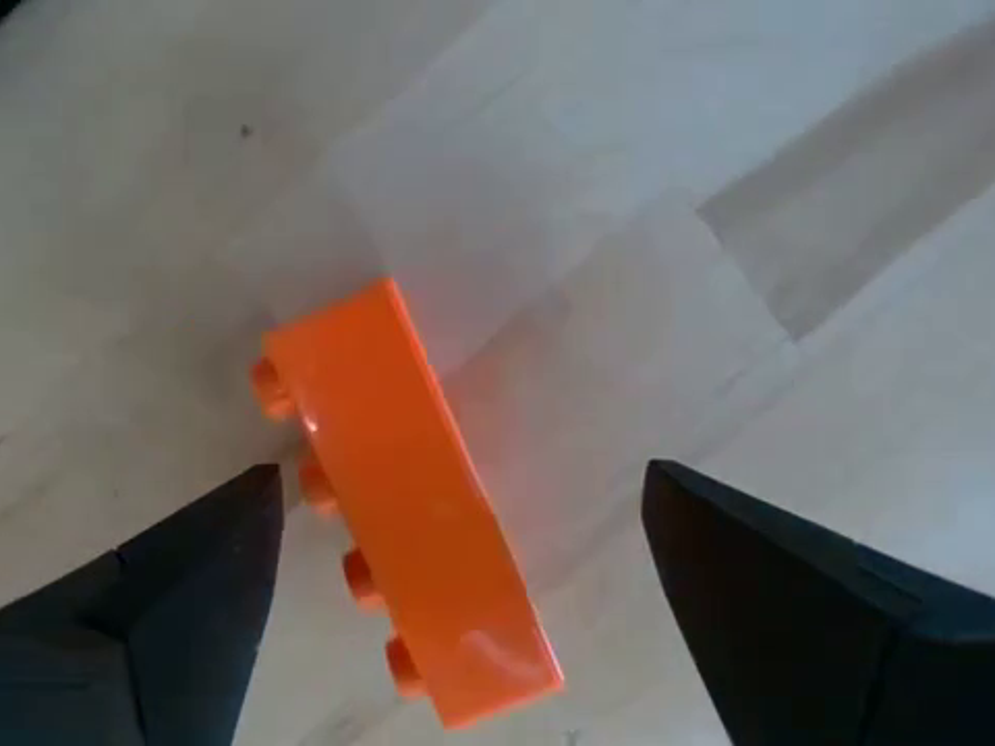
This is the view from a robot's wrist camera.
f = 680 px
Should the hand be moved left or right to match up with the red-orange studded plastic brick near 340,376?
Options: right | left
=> left
